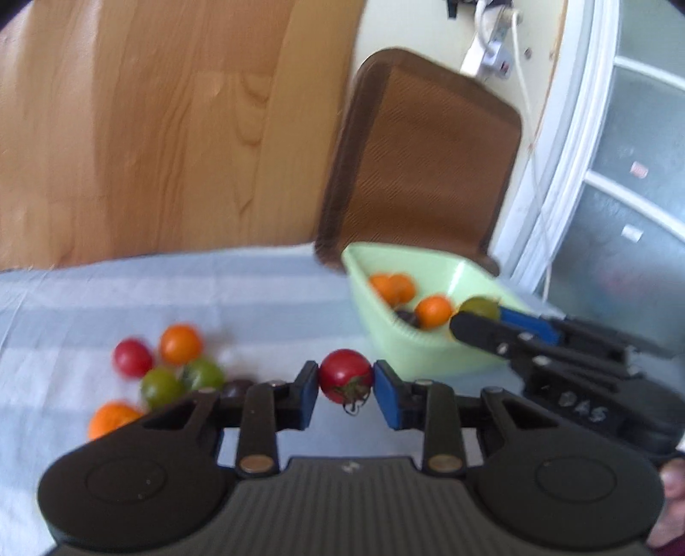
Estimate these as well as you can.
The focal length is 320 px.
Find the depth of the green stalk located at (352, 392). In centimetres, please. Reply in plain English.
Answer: Estimated at 13.6 centimeters.
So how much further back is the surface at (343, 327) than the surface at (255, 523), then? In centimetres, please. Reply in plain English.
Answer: 24.8 centimeters.
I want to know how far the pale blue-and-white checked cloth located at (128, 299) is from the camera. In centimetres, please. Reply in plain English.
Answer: Around 24.8 centimeters.
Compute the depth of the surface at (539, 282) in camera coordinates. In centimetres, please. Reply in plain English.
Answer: 57.9 centimeters from the camera.
